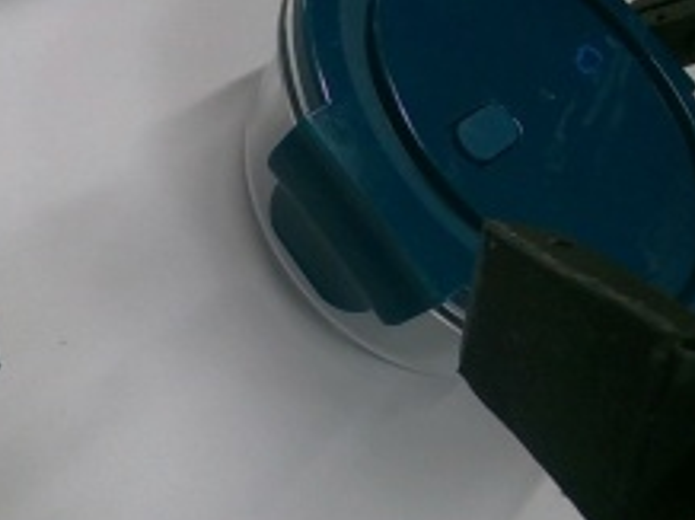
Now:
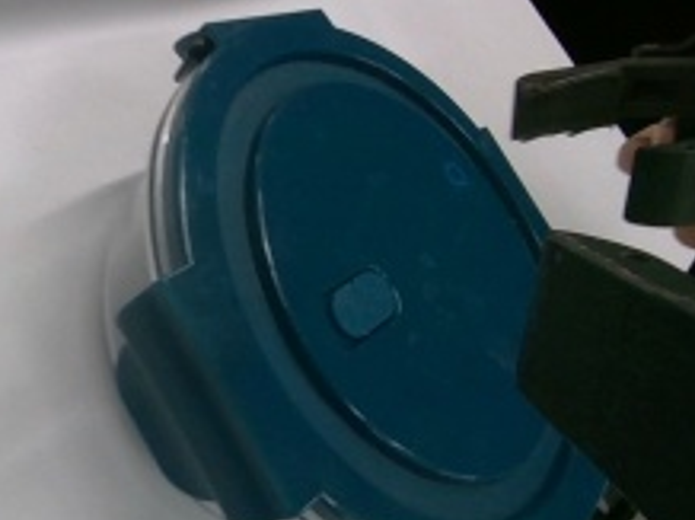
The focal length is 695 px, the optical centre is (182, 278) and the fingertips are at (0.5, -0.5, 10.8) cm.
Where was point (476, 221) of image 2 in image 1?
[593, 59]
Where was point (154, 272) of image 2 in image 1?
[295, 117]
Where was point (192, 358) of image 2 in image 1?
[339, 181]
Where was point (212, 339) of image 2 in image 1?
[352, 162]
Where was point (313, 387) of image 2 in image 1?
[446, 203]
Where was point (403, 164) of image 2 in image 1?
[514, 12]
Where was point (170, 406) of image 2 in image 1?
[323, 229]
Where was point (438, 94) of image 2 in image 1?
out of view
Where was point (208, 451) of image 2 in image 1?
[360, 260]
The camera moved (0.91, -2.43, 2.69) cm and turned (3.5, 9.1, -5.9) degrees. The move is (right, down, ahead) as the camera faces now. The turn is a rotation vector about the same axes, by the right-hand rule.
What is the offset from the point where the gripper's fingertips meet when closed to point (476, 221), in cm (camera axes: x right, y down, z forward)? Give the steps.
Match in image 1: (593, 59)
Lens distortion: small
Corrected for the turn = (593, 59) rotated by (-3.5, -9.1, 5.9) degrees = (467, 153)
Parallax in y = 153 - 221 = -68 px
Pixels from centre = 153 - 278 = -125 px
Depth = (focal length * move down - pixels from centre * move ahead) / parallax = (695 * (-2.43) - (-125) * 2.69) / (-68) = (-1688.85 - (-336.25)) / (-68) = -1352.6 / (-68) = 19.9 cm
Right of the camera = (x - centre x) * depth / focal length = (476 - 182) * 19.9 / 695 = 8.4 cm
Down from the camera = (y - centre y) * depth / focal length = (221 - 278) * 19.9 / 695 = -1.6 cm
Offset = (right, down, depth) - fingertips = (8.4, -1.6, 19.9) - (0.5, -0.5, 10.8) = (7.9, -1.1, 9.1) cm
Between the fingers? no
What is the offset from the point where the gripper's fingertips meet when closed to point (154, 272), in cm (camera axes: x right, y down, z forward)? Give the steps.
Match in image 1: (295, 117)
Lens distortion: small
Corrected for the turn = (295, 117) rotated by (-3.5, -9.1, 5.9) degrees = (196, 170)
Parallax in y = 170 - 272 = -102 px
Pixels from centre = 170 - 278 = -108 px
Depth = (focal length * move down - pixels from centre * move ahead) / parallax = (695 * (-2.43) - (-108) * 2.69) / (-102) = (-1688.85 - (-290.52)) / (-102) = -1398.33 / (-102) = 13.7 cm
Right of the camera = (x - centre x) * depth / focal length = (154 - 182) * 13.7 / 695 = -0.6 cm
Down from the camera = (y - centre y) * depth / focal length = (272 - 278) * 13.7 / 695 = -0.1 cm
Offset = (right, down, depth) - fingertips = (-0.6, -0.1, 13.7) - (0.5, -0.5, 10.8) = (-1.1, 0.4, 2.9) cm
Between the fingers? no
